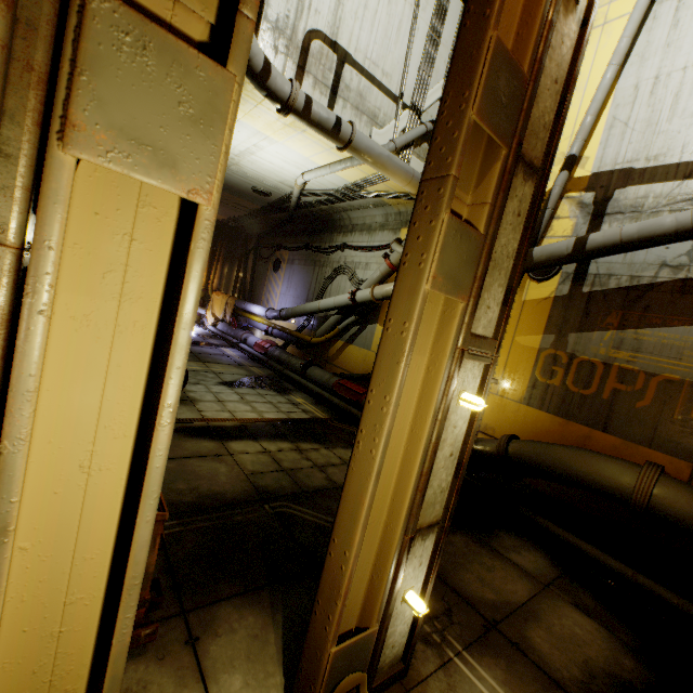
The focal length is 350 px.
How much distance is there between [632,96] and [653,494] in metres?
8.03

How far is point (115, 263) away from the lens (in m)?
1.31

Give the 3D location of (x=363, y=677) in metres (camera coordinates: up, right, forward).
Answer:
(-2.46, 0.12, 2.57)

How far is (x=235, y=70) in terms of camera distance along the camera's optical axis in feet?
4.15

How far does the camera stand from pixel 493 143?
2.36 meters

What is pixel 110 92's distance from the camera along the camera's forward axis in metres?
1.06

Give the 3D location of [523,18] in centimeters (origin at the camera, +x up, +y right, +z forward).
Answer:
(218, 118, 231)

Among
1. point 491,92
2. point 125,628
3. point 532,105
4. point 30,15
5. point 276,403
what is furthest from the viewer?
point 276,403

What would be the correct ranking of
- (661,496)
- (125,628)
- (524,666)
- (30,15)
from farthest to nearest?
(661,496) > (524,666) > (125,628) > (30,15)

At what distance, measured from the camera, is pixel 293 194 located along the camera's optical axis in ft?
42.4

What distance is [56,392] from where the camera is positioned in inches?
50.8

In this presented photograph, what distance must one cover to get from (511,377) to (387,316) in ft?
24.5

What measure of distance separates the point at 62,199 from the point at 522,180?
9.30 feet

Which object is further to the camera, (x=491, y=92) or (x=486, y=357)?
(x=486, y=357)

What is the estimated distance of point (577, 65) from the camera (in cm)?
264

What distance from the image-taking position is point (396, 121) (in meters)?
8.62

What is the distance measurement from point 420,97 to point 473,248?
8815mm

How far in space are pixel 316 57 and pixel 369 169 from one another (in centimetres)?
303

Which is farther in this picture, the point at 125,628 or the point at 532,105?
the point at 532,105

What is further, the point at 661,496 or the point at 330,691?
the point at 661,496

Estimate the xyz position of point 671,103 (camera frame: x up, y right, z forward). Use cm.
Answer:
(485, 649, 691)

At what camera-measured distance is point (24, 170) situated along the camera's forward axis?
3.48 feet

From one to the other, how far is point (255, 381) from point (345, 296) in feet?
14.4
